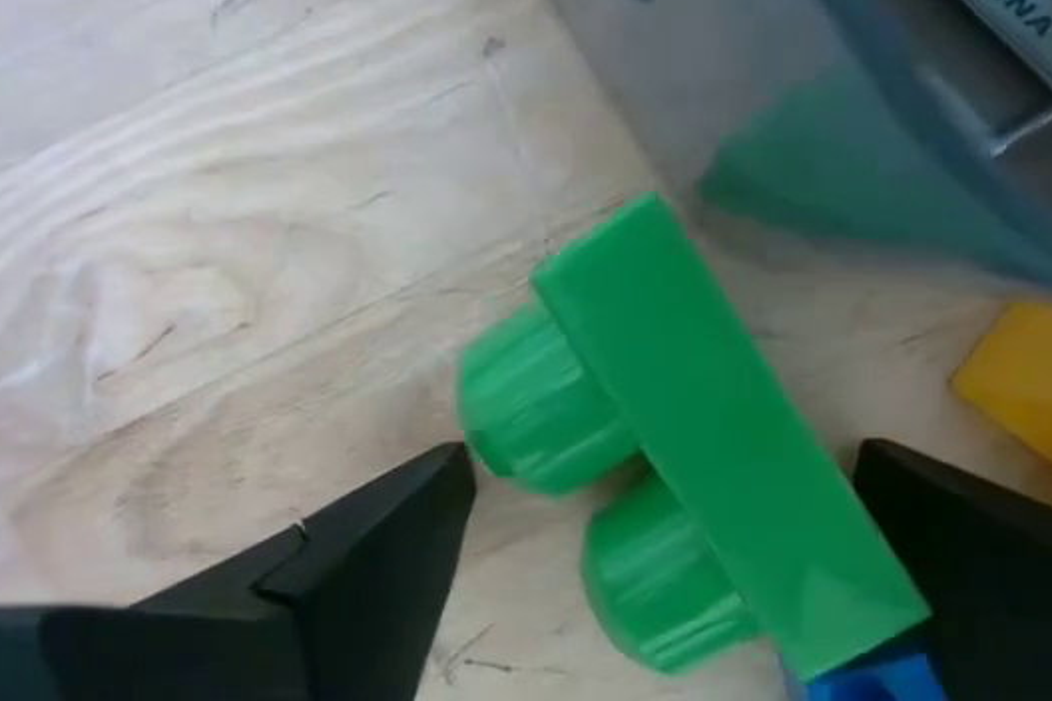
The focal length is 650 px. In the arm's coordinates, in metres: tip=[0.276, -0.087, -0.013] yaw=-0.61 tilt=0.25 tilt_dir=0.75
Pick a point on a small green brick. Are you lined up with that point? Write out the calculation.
Small green brick: pixel (682, 463)
Where the gripper would land: (656, 461)
Offset right in the image ≈ -0.001 m
Offset up in the image ≈ 0.009 m
Image right, in the arm's axes = (cos(yaw), sin(yaw)) = (cos(-0.61), sin(-0.61)) = (0.820, -0.573)
Image up, in the arm's axes = (-sin(yaw), cos(yaw)) = (0.573, 0.820)
Move = offset right × image right + offset up × image up = -0.001 × (0.820, -0.573) + 0.009 × (0.573, 0.820) = (0.004, 0.008) m
Target = tip + move = (0.276, -0.087) + (0.004, 0.008) = (0.280, -0.079) m
Distance to move = √(0.004² + 0.008²) = 0.009 m
Lined up (within 0.02 m)? 0.009 < 0.02, so yes
